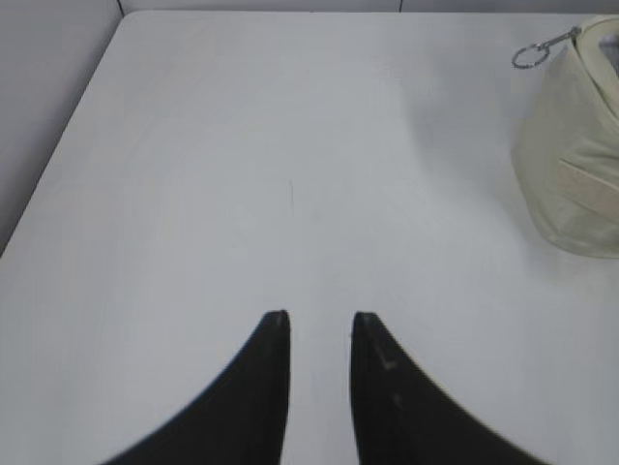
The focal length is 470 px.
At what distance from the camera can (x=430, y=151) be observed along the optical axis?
474 millimetres

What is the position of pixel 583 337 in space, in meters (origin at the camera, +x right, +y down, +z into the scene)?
(0.204, 0.090, 0.357)

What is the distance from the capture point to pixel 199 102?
0.521 metres

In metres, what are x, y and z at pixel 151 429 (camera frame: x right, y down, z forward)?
(-0.105, 0.142, 0.320)

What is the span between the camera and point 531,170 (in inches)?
16.76

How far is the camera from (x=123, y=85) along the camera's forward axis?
0.539 metres

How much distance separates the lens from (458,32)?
601mm

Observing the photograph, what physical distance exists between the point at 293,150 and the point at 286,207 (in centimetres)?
7.3

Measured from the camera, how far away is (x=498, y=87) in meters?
0.534

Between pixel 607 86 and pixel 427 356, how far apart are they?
8.84 inches

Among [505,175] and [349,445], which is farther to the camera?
[505,175]

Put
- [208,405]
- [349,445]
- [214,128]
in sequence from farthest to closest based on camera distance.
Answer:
[214,128]
[349,445]
[208,405]

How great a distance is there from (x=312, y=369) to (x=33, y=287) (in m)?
0.234

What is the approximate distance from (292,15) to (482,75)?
0.833ft

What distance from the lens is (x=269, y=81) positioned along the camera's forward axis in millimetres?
541

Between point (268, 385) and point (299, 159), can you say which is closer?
point (268, 385)

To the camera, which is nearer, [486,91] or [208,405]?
[208,405]

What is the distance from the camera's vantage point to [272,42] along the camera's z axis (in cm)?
58.9

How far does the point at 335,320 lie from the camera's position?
1.197 feet

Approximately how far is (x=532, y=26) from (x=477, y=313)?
421mm

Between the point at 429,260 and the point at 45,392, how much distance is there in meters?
0.303

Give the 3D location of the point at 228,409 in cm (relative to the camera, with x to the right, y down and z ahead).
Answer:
(-1.3, 3.0, 7.6)

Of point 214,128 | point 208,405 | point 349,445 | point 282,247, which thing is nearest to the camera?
point 208,405
